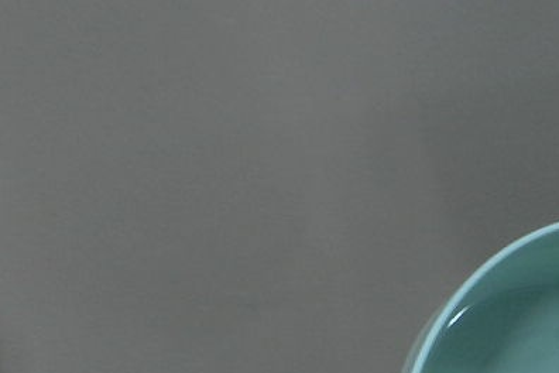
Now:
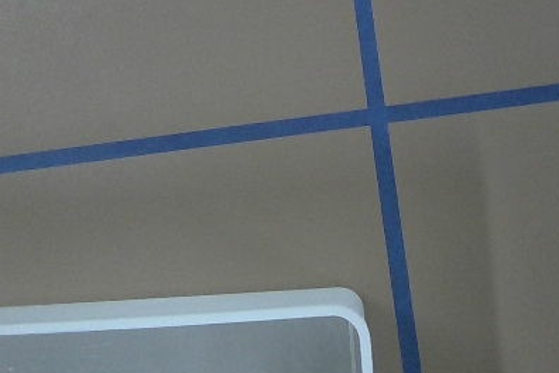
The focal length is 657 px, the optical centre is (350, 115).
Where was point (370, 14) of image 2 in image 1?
out of view
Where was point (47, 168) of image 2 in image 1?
out of view
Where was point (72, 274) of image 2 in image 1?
out of view
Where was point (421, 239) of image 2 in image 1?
out of view
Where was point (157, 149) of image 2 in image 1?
out of view
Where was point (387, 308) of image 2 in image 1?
out of view
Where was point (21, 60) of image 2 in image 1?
out of view
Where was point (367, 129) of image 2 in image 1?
out of view
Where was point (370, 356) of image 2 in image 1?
out of view
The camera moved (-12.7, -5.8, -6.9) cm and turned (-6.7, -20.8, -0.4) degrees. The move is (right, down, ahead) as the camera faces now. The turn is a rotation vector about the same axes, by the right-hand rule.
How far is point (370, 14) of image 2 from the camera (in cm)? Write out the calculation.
Same point in image 1: out of view, so can't triangulate
Depth: about 36.5 cm
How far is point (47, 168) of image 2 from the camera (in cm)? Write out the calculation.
Same point in image 1: out of view, so can't triangulate
Depth: about 37.4 cm
